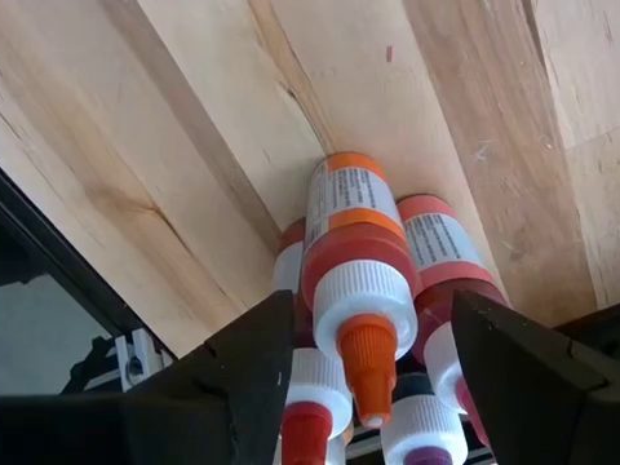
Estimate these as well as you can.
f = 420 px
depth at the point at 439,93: 16.6cm
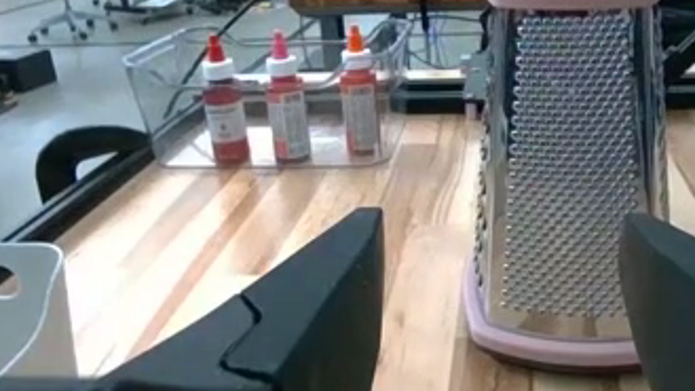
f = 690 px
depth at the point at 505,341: 35.9cm
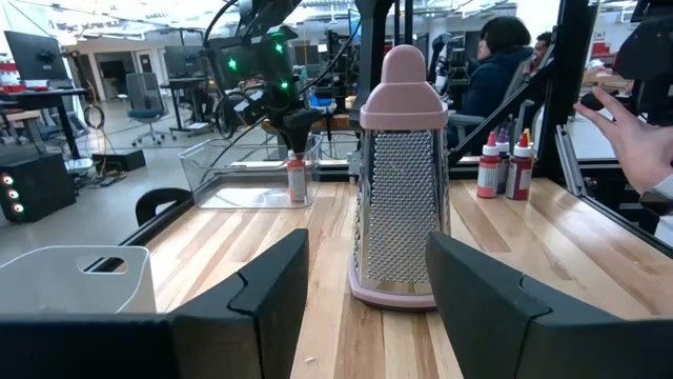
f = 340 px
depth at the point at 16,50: 279.5cm
